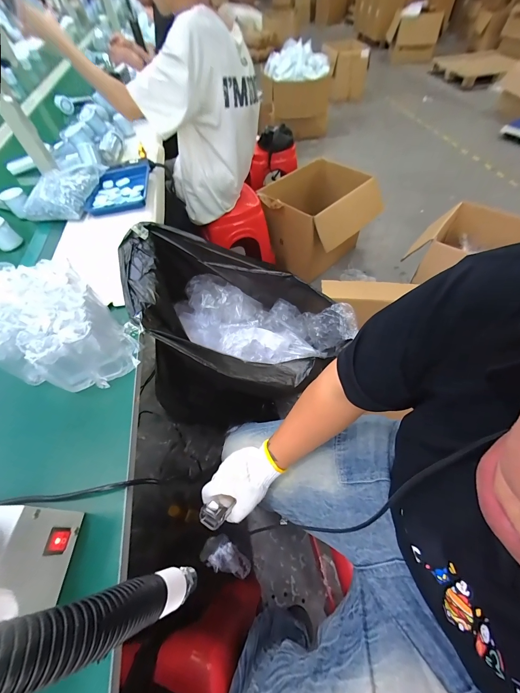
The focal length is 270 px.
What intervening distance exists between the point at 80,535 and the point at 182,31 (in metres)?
1.186

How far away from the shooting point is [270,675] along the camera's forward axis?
349mm

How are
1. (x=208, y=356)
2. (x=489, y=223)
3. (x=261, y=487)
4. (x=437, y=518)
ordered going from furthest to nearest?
1. (x=489, y=223)
2. (x=208, y=356)
3. (x=261, y=487)
4. (x=437, y=518)

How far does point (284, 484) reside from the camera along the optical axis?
508mm

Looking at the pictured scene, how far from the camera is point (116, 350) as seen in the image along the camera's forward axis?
0.466m

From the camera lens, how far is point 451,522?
0.791 feet

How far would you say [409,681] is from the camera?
0.294 m

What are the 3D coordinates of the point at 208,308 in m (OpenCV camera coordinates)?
(-0.139, -0.104, 0.759)

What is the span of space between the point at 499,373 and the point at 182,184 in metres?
1.256

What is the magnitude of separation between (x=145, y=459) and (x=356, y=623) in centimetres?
81.8

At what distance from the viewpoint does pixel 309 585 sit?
2.760 feet

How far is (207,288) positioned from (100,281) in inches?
11.87

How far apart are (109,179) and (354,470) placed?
103.6 cm

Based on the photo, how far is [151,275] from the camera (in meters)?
0.623

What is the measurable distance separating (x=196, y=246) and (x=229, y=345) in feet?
0.952

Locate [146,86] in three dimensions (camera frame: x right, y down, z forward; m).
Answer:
(-0.352, -0.807, 0.877)

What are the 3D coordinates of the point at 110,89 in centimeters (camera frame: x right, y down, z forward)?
(-46.8, -80.7, 89.2)

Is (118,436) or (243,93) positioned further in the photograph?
(243,93)

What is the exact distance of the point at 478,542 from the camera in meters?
0.223

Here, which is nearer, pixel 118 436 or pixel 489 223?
pixel 118 436

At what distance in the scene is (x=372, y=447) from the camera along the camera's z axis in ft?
1.554

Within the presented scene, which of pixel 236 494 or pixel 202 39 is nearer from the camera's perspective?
pixel 236 494

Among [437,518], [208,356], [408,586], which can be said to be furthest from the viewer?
[208,356]
